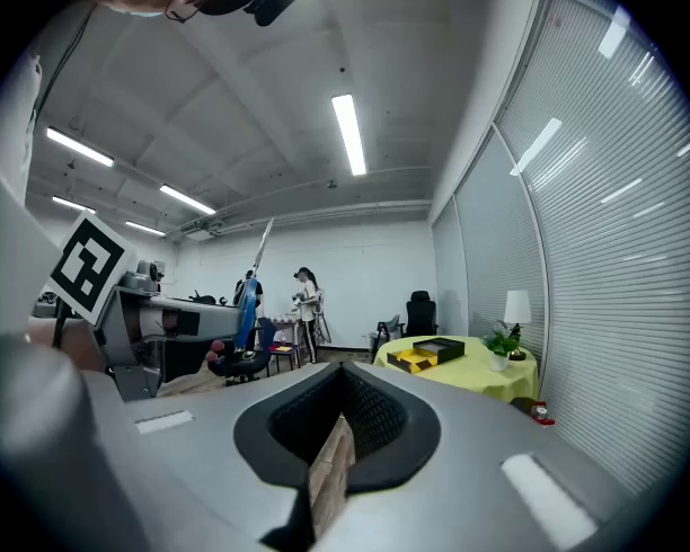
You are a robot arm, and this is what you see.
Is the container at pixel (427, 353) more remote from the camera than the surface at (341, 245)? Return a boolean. False
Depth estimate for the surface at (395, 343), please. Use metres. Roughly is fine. ~1.3 meters
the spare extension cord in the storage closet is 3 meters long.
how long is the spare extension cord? the spare extension cord is 3 meters long.
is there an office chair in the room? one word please yes
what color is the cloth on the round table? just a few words yellow-green
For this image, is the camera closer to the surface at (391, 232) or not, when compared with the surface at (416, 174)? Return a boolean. False
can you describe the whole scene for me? it's a wide fisheye view of an indoor workspace with white walls, long ceiling lights and ribbed translucent panels along the right. a round table on the right holds an open box, a potted plant and a lamp, while people stand near another table at the back. gray and black gripper parts fill the foreground, and a black-and-white square marker is on the left.
